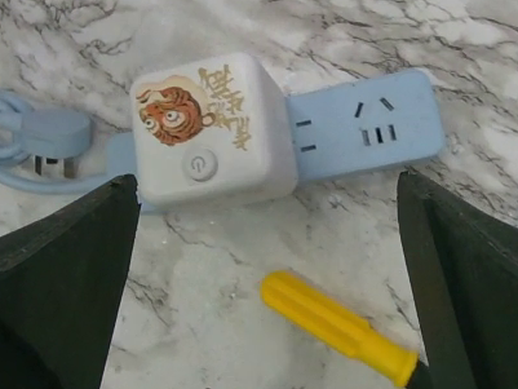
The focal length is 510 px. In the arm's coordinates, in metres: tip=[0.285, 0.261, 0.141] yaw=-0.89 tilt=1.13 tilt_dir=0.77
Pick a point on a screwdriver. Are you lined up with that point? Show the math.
Screwdriver: at (299, 301)
Where the gripper would land if lowered vertically: (323, 216)
Gap right in the image ~ -0.012 m
Gap up in the image ~ -0.042 m
Image right, in the arm's axes = (cos(yaw), sin(yaw)) = (cos(-0.89), sin(-0.89)) = (0.629, -0.777)
Image up, in the arm's axes = (-sin(yaw), cos(yaw)) = (0.777, 0.629)
Move = gap right * image right + gap up * image up = -0.012 * (0.629, -0.777) + (-0.042) * (0.777, 0.629) = (-0.040, -0.017) m
New position = tip + move = (0.285, 0.261) + (-0.040, -0.017) = (0.245, 0.244) m
Length of the move = sqrt((-0.040)**2 + (-0.017)**2) = 0.043 m
Lined up (within 0.02 m)? 0.043 >= 0.02, so no
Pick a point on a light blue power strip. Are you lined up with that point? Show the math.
Light blue power strip: at (367, 124)
Where the gripper would land if lowered vertically: (323, 216)
Gap right in the image ~ 0.026 m
Gap up in the image ~ 0.041 m
Image right, in the arm's axes = (cos(yaw), sin(yaw)) = (cos(-0.89), sin(-0.89)) = (0.629, -0.777)
Image up, in the arm's axes = (-sin(yaw), cos(yaw)) = (0.777, 0.629)
Move = gap right * image right + gap up * image up = 0.026 * (0.629, -0.777) + 0.041 * (0.777, 0.629) = (0.048, 0.006) m
New position = tip + move = (0.285, 0.261) + (0.048, 0.006) = (0.333, 0.267) m
Length of the move = sqrt(0.048**2 + 0.006**2) = 0.048 m
Lined up (within 0.02 m)? 0.048 >= 0.02, so no
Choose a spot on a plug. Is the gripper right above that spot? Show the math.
Plug: at (54, 136)
Where the gripper would land if lowered vertically: (323, 216)
Gap right in the image ~ -0.141 m
Gap up in the image ~ 0.043 m
Image right, in the arm's axes = (cos(yaw), sin(yaw)) = (cos(-0.89), sin(-0.89)) = (0.629, -0.777)
Image up, in the arm's axes = (-sin(yaw), cos(yaw)) = (0.777, 0.629)
Move = gap right * image right + gap up * image up = -0.141 * (0.629, -0.777) + 0.043 * (0.777, 0.629) = (-0.055, 0.137) m
New position = tip + move = (0.285, 0.261) + (-0.055, 0.137) = (0.230, 0.398) m
Length of the move = sqrt((-0.055)**2 + 0.137**2) = 0.148 m
Lined up (within 0.02 m)? 0.148 >= 0.02, so no
